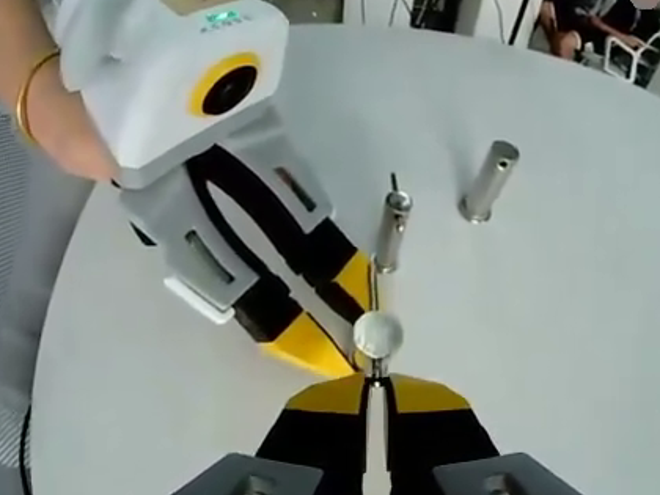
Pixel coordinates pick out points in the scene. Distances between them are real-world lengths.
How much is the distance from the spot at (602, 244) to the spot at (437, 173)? about 16.3 cm
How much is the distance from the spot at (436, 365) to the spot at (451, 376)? about 1.2 cm
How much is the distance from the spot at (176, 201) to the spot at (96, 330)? about 14.2 cm
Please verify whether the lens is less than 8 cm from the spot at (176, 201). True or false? false
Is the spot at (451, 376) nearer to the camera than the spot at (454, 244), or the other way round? the spot at (451, 376)
